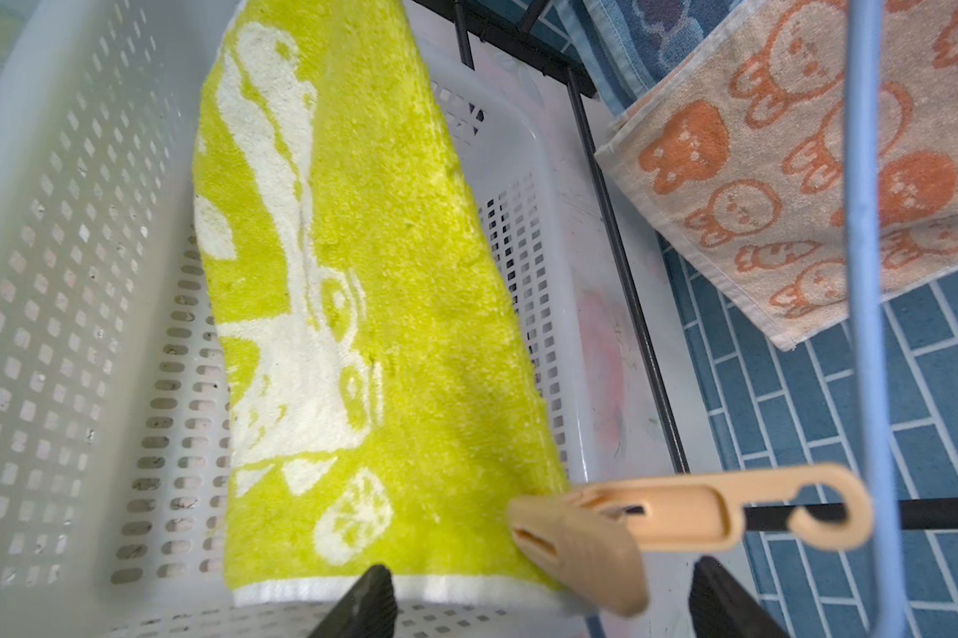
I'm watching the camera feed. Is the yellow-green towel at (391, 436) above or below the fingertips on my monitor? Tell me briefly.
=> The yellow-green towel at (391, 436) appears above the fingertips in the photo.
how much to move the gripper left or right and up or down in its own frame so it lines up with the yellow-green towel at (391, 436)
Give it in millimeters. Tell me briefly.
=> Move the gripper 62 mm left and 28 mm down.
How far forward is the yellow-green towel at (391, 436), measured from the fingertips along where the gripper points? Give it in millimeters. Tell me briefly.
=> Something like 80 mm.
